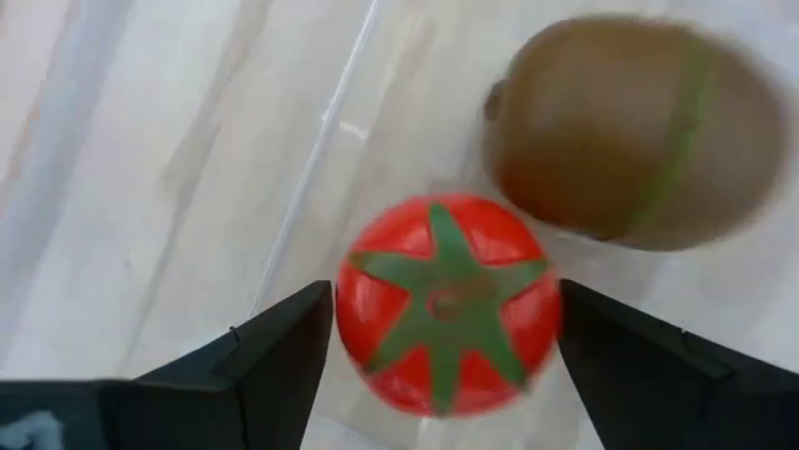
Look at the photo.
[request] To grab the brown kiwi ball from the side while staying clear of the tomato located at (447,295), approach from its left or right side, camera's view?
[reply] right
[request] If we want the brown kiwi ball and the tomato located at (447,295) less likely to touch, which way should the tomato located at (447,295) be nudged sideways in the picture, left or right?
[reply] left
